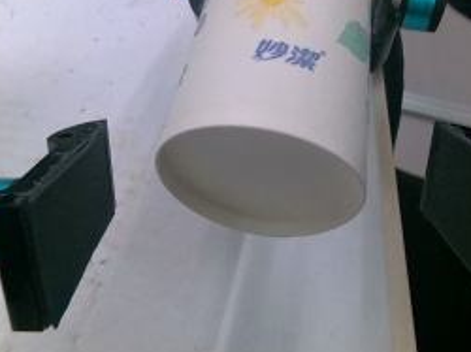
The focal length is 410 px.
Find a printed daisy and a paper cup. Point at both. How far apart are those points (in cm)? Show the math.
Printed daisy: pixel (274, 2), depth ≈ 11.9 cm
Paper cup: pixel (262, 149), depth ≈ 10.4 cm
Difference across the image ≈ 4.3 cm
Depth difference = 11.9 - 10.4 = 1.5 cm
Distance = √(difference across the image² + depth difference²) = √(4.3² + 1.5²) = 4.6 cm
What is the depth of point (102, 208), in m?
0.097
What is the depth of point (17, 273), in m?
0.070
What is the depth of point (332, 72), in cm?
11.1
